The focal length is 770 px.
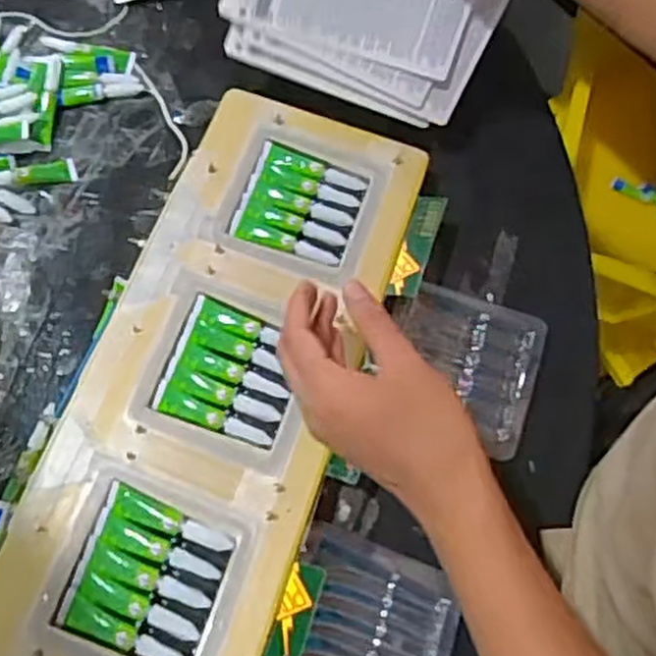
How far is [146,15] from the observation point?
0.644m

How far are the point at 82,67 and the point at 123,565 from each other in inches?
15.37

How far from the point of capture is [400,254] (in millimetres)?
550

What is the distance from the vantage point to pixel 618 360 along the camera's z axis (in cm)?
111.5

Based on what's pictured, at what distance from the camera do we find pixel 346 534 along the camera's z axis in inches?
20.27

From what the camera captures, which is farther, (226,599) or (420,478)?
(226,599)

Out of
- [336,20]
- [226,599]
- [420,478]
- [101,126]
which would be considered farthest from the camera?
[101,126]

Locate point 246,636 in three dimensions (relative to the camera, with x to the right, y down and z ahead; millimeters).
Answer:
(-50, 175, 472)

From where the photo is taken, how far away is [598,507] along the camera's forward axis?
49.8 centimetres

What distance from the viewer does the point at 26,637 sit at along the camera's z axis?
45.8cm

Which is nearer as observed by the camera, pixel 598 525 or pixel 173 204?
pixel 598 525

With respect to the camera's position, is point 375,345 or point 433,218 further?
point 433,218

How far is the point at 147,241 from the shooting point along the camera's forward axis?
55.0 cm

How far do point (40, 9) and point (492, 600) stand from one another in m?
0.582

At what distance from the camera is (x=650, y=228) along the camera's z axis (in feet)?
3.386

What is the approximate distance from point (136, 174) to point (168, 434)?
218 mm

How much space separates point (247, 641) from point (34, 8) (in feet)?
1.762

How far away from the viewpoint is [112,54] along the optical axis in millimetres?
608

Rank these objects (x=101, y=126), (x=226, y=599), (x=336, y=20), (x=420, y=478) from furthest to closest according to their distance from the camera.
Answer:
(x=101, y=126) > (x=336, y=20) > (x=226, y=599) > (x=420, y=478)

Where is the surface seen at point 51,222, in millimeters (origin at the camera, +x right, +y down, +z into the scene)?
(-216, -82, 574)

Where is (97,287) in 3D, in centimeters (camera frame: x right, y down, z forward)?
(-17.5, -3.2, 56.7)

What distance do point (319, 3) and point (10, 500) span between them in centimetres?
40.4

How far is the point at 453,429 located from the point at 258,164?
0.276 metres
